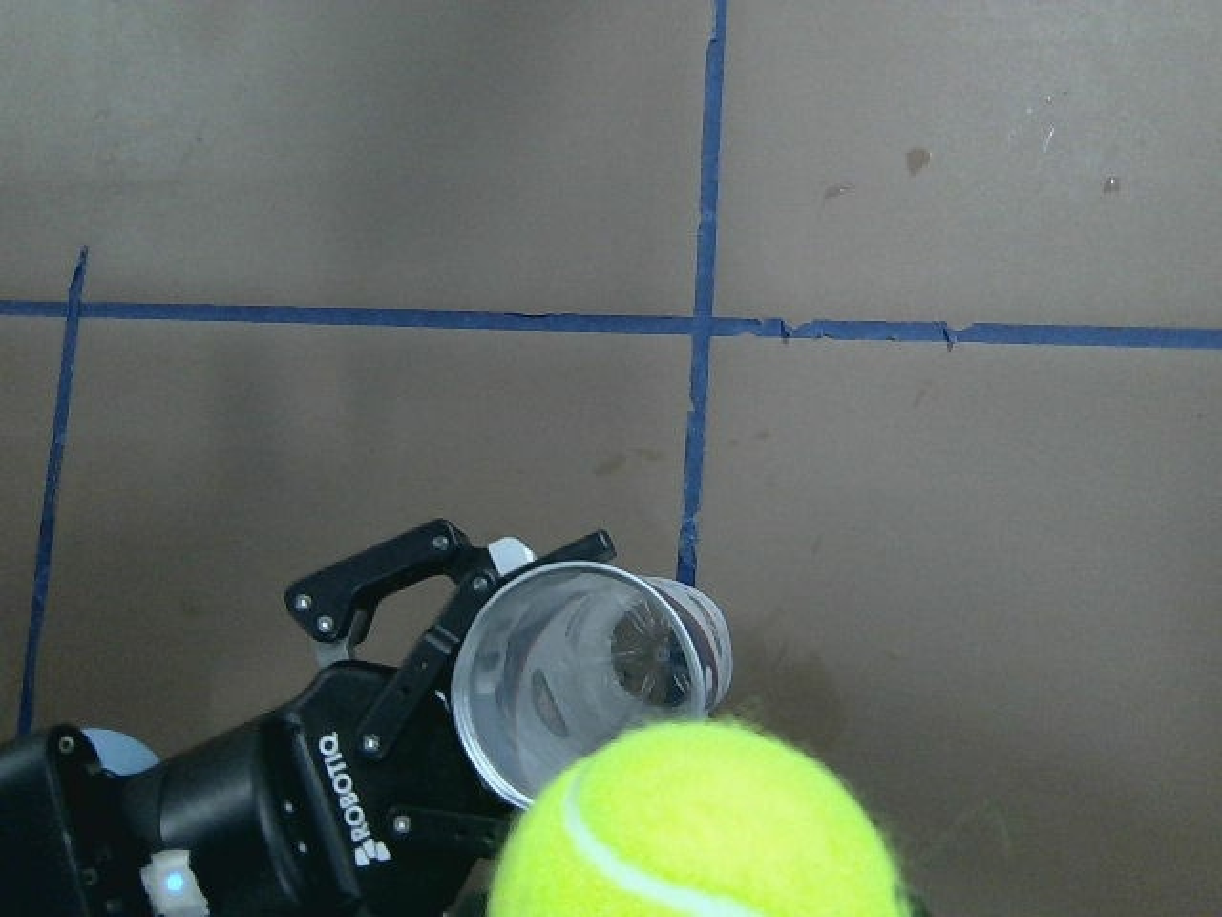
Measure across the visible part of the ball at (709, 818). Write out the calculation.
Physical size ≈ 6.1 cm
Endpoints: (520, 818), (869, 818)
Apparent size = 869 - 520 = 349 px
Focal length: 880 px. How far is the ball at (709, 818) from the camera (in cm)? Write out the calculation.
Distance = focal length · physical size / apparent size = 880 · 6.1 / 349 = 15.4 cm
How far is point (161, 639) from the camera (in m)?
0.527
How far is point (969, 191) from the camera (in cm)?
45.7
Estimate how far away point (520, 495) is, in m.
0.491
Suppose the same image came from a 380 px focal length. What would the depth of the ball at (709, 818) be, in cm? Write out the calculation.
Distance = focal length · physical size / apparent size = 380 · 6.1 / 349 = 6.6 cm
